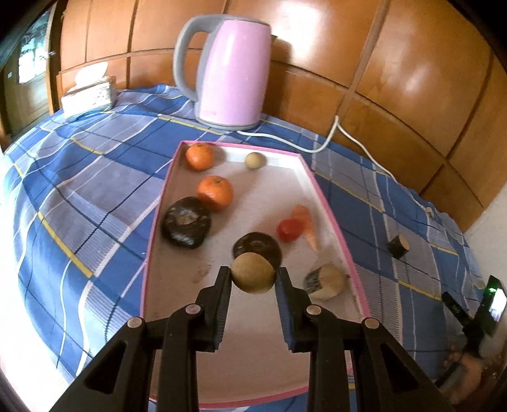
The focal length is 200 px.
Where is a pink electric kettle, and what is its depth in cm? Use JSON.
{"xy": [233, 69], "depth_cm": 26.9}
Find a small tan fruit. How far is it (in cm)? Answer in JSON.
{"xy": [252, 272], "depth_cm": 10.8}
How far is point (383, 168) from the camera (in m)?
0.431
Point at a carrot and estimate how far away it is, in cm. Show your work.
Position in the image: (301, 213)
Opposite edges: (295, 206), (316, 240)
Size in the image = √((316 - 295)² + (240 - 206)²) = 40 px
Physical size ≈ 4.7 cm
Distance = focal length × physical size / size in the image = 200 × 4.7 / 40 = 23.5 cm
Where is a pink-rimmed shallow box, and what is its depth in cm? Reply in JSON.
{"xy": [252, 368], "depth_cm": 12.4}
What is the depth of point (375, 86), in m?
0.335
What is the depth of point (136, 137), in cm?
30.2
